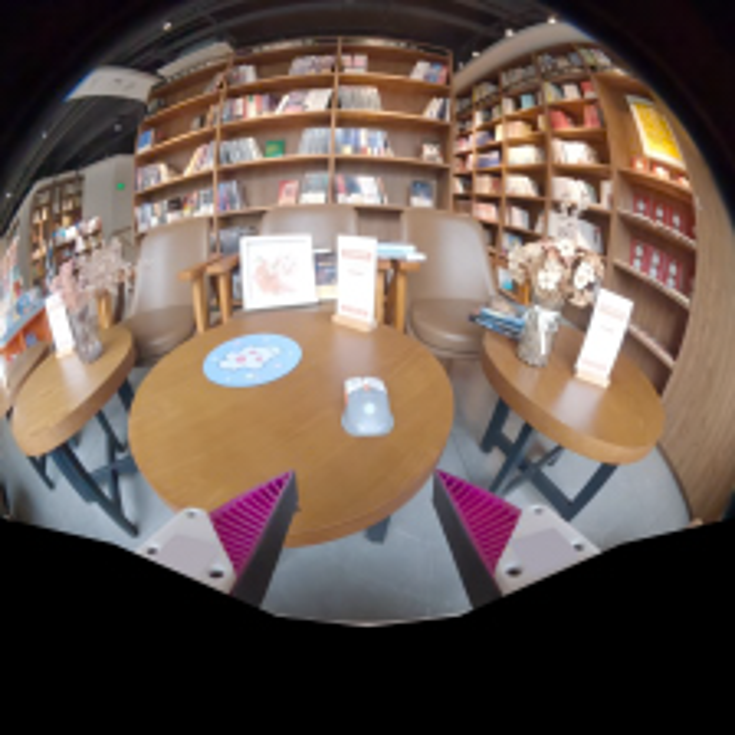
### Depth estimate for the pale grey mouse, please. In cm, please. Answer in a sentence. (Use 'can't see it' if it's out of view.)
The depth of the pale grey mouse is 38.6 cm.

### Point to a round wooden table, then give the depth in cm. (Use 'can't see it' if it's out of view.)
(x=247, y=444), 35.7 cm

